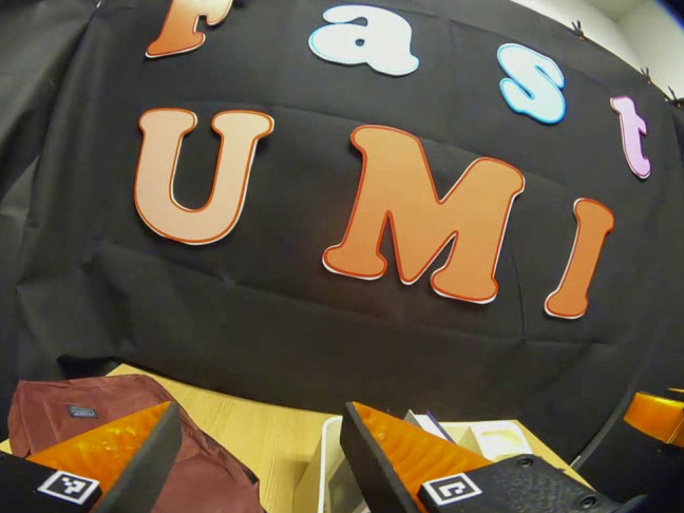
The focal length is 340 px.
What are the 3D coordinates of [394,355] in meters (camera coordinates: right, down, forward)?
(0.113, 0.224, 0.657)

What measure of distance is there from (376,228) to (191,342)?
46.9cm

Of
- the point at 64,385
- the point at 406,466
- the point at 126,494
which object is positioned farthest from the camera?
the point at 64,385

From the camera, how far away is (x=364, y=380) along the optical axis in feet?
2.19

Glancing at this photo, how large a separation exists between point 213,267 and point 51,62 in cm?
69.9

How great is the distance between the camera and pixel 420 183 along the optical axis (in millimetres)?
620

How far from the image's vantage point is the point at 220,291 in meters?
0.63

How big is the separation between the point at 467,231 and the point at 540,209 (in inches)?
7.52

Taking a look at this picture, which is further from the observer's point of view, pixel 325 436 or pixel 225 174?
pixel 225 174

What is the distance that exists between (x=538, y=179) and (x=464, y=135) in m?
0.19

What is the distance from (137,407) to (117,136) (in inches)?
25.71

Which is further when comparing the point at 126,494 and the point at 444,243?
the point at 444,243

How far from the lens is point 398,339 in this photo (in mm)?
652

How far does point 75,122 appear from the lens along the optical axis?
1.785 ft

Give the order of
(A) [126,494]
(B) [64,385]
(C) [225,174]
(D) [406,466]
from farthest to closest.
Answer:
1. (C) [225,174]
2. (B) [64,385]
3. (D) [406,466]
4. (A) [126,494]

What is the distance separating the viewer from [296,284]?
0.63m

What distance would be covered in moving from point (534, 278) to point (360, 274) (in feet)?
1.25

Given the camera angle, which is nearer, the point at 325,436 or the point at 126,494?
the point at 126,494

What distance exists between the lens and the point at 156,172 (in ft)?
1.96

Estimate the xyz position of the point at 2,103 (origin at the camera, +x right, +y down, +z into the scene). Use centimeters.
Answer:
(-67.4, -37.8, 35.8)

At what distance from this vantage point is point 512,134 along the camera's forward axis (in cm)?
62.2

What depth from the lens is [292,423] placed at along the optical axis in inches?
25.92

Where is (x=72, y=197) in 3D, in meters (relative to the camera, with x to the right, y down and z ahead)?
(-0.593, -0.153, 0.568)
